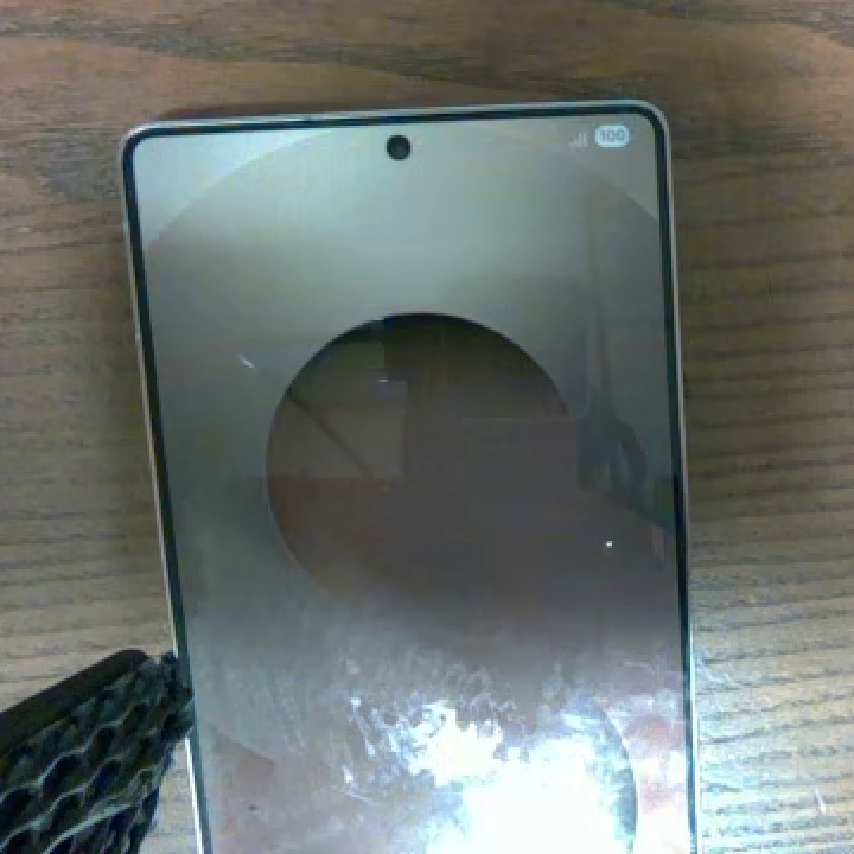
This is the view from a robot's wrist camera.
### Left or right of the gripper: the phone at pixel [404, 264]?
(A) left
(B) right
(A)

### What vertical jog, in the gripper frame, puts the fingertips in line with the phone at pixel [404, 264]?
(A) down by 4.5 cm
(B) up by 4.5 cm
(B)

